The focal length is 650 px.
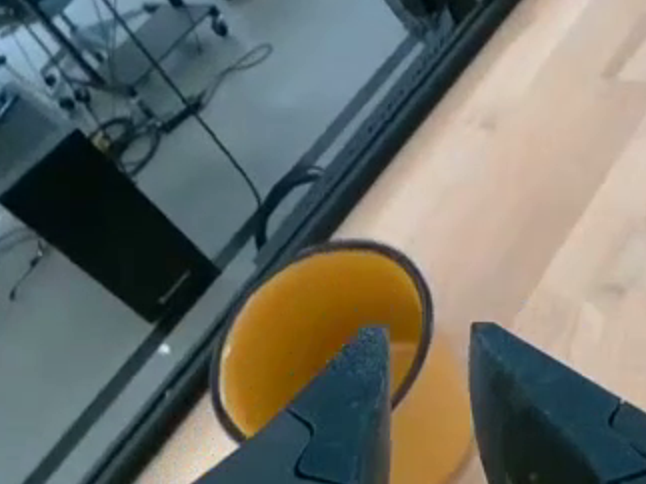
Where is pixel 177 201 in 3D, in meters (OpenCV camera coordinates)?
(-0.505, -0.144, 2.296)

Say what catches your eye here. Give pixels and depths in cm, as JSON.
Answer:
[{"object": "amber cup", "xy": [299, 335], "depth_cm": 34.3}]

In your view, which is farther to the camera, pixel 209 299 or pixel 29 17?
pixel 29 17

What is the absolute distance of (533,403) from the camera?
74mm

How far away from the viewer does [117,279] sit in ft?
5.923

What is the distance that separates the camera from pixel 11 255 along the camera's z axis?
8.256 ft

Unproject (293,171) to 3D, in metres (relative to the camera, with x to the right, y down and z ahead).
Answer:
(-0.092, -0.228, 2.087)

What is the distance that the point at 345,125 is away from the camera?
2105 millimetres

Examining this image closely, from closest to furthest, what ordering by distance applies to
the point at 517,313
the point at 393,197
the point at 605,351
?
the point at 605,351 → the point at 517,313 → the point at 393,197

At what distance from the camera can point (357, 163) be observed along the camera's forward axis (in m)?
0.499

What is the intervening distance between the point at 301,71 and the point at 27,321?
1.296 metres

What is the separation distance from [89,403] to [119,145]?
1.196 m

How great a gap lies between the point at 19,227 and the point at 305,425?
9.263 ft

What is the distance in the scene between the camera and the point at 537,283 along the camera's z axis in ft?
1.245

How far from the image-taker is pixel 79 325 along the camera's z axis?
2061 millimetres

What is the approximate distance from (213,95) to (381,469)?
8.813 ft

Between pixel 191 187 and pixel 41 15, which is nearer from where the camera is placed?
pixel 191 187

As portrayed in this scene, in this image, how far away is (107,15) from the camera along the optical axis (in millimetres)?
3437
